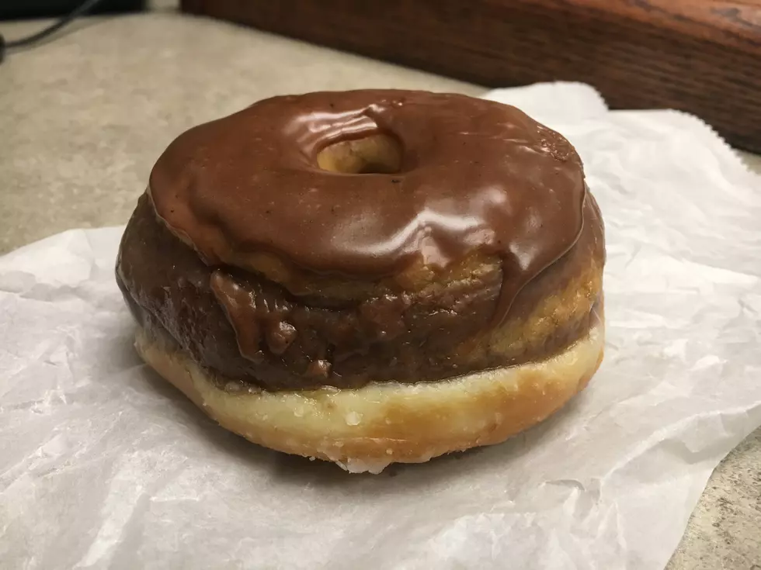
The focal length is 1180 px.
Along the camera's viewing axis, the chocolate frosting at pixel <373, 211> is 22 cm out.
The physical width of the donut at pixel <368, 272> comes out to 9 cm.
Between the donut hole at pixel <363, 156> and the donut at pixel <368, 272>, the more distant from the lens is the donut hole.
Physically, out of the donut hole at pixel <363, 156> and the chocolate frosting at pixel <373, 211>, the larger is the chocolate frosting.
